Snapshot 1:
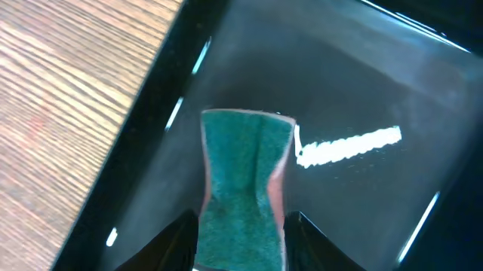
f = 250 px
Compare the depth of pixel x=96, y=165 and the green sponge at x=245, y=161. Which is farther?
pixel x=96, y=165
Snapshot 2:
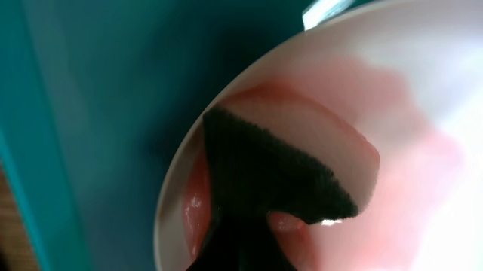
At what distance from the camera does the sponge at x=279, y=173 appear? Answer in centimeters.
8.3
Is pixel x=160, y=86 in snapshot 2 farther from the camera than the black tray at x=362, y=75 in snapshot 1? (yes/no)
No.
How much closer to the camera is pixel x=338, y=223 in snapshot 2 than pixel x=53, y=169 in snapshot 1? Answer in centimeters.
7.3
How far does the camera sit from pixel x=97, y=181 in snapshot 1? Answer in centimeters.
13.5
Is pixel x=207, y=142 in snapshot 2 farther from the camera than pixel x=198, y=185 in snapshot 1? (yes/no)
No.
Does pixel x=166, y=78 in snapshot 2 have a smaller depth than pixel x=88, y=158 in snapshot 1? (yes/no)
Yes.
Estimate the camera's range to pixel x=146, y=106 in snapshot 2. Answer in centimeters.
9.7
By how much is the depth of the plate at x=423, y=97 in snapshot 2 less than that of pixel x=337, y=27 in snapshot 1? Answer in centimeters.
6.9
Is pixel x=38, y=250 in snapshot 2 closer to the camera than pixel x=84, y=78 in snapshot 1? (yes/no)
Yes.
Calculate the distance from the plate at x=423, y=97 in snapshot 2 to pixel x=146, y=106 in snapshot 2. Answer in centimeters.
10.2
